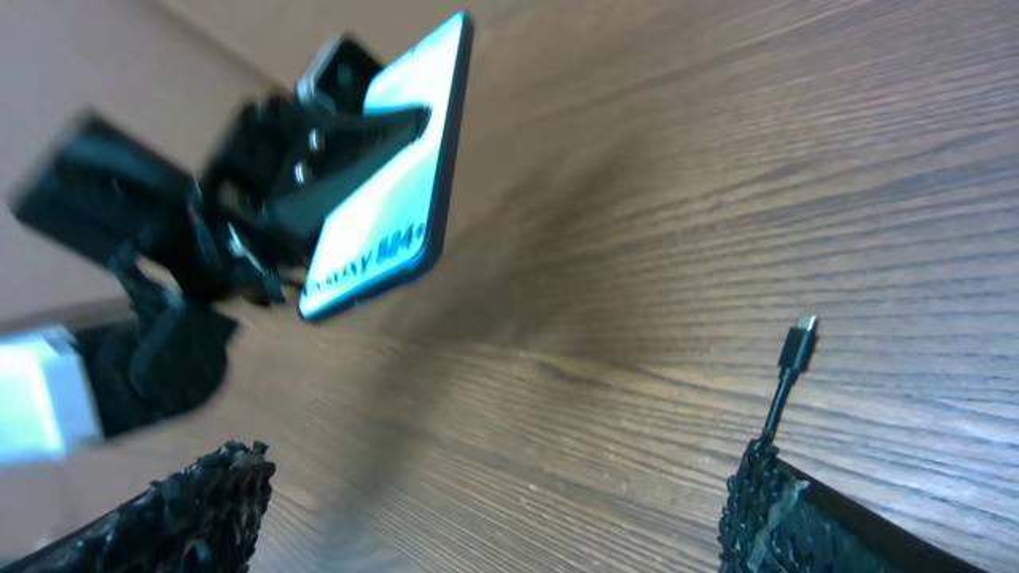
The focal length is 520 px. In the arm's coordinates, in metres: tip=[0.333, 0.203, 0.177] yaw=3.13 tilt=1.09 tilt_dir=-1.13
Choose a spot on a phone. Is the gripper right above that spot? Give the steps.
Phone: at (384, 229)
Where the gripper would land: (787, 526)
Gap right in the image ≈ -0.073 m
Gap up in the image ≈ 0.094 m
Image right, in the arm's axes = (cos(yaw), sin(yaw)) = (cos(3.13), sin(3.13)) = (-1.000, 0.012)
Image up, in the arm's axes = (-sin(yaw), cos(yaw)) = (-0.012, -1.000)
Move = gap right · image right + gap up · image up = -0.073 · (-1.000, 0.012) + 0.094 · (-0.012, -1.000) = (0.072, -0.095) m
New position = tip + move = (0.333, 0.203) + (0.072, -0.095) = (0.405, 0.108) m
Distance to move = √(0.072² + (-0.095)²) = 0.119 m
Lined up (within 0.02 m)? 0.119 ≥ 0.02, so no
